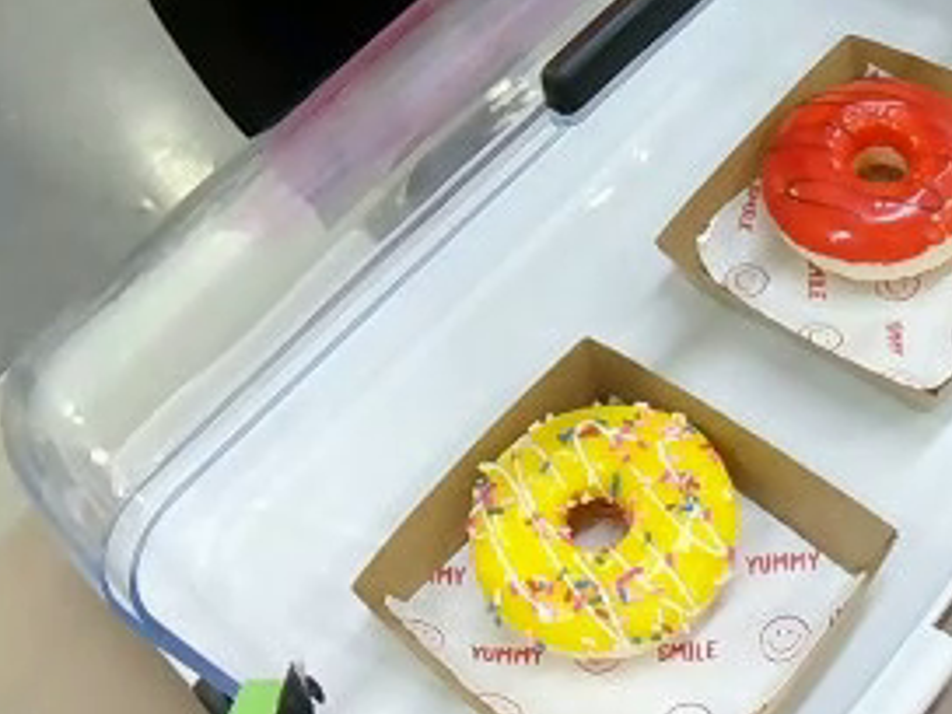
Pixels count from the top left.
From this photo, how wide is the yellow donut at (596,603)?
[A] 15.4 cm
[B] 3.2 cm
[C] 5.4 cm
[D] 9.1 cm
D

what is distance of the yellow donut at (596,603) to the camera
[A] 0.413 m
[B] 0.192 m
A

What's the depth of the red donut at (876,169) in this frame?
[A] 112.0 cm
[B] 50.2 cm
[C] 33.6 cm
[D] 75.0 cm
B

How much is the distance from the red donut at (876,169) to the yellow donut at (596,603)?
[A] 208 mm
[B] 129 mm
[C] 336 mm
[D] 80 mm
A

